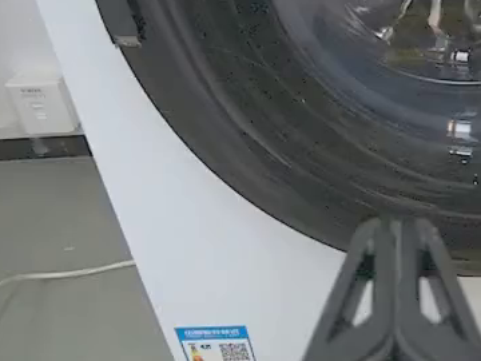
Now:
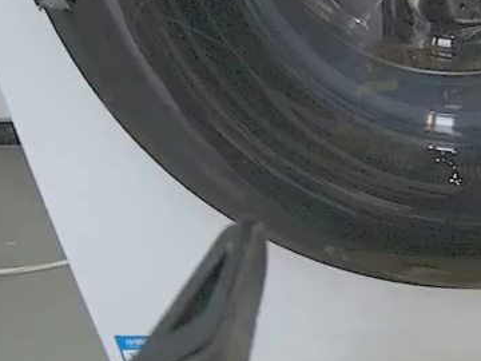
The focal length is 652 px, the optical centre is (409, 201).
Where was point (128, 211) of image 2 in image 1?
[187, 216]
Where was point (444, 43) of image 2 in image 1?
[461, 56]
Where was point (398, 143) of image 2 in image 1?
[422, 149]
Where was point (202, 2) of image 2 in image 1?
[250, 34]
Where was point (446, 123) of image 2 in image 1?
[464, 129]
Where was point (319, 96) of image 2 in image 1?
[352, 111]
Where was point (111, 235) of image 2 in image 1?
[172, 238]
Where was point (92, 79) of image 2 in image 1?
[159, 104]
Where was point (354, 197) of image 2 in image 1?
[385, 198]
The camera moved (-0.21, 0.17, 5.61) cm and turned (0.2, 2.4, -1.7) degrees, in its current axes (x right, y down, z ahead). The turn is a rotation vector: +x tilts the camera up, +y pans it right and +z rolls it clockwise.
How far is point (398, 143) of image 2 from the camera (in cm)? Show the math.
Match in image 1: (422, 149)
Lens distortion: small
Without the rotation = (422, 149) rotated by (-0.2, -2.4, 1.7) degrees = (396, 151)
Shift in y = 151 - 143 = 8 px, too small to triangulate
Depth ≈ 42.7 cm
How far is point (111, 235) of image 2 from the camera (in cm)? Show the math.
Match in image 1: (172, 238)
Lens distortion: small
Without the rotation = (172, 238) rotated by (-0.2, -2.4, 1.7) degrees = (139, 233)
Shift in x = 139 - 111 = 28 px
Pixels from centre = 139 - 409 = -270 px
Depth = (focal length × move right - pixels from centre × move ahead) / shift = (652 × (-0.21) - (-270) × 5.61) / 28 = (-136.92 - (-1514.7)) / 28 = 1377.78 / 28 = 49.2 cm
